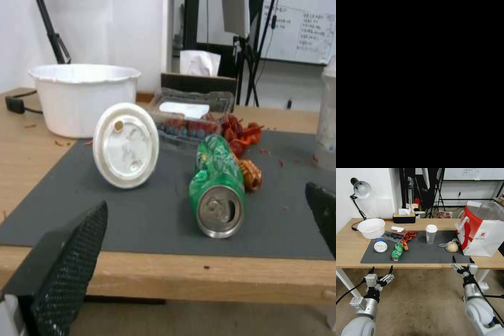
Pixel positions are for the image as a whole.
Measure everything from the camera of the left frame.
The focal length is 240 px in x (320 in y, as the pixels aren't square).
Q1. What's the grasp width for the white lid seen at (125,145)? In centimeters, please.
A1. approx. 9.1 cm

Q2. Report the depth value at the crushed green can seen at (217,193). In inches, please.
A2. approx. 10.3 in

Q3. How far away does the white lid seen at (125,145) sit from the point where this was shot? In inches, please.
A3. approx. 12.8 in

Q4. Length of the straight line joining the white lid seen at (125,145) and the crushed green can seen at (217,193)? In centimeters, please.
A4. approx. 14.2 cm

